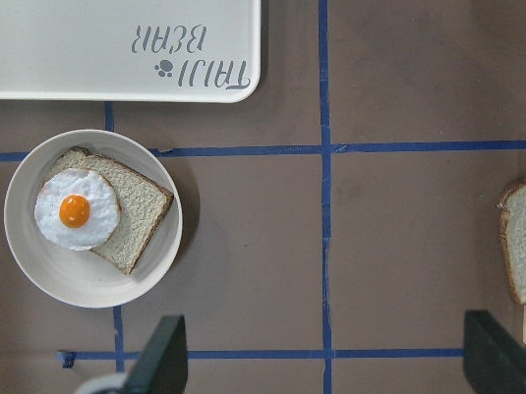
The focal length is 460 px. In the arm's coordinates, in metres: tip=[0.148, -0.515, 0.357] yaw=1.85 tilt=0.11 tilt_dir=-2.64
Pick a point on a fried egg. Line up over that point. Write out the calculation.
Fried egg: pixel (77, 209)
Going straight down, the gripper lands at: (308, 207)
Offset right in the picture ≈ -0.249 m
Offset up in the picture ≈ 0.007 m
Picture right, in the arm's axes = (cos(yaw), sin(yaw)) = (cos(1.85), sin(1.85)) = (-0.276, 0.961)
Picture up, in the arm's axes = (-sin(yaw), cos(yaw)) = (-0.961, -0.276)
Move = offset right × picture right + offset up × picture up = -0.249 × (-0.276, 0.961) + 0.007 × (-0.961, -0.276) = (0.062, -0.241) m
Target = tip + move = (0.148, -0.515) + (0.062, -0.241) = (0.210, -0.756) m
Length of the move = √(0.062² + (-0.241)²) = 0.249 m
Lined up already (within 0.02 m)? 0.249 ≥ 0.02, so no
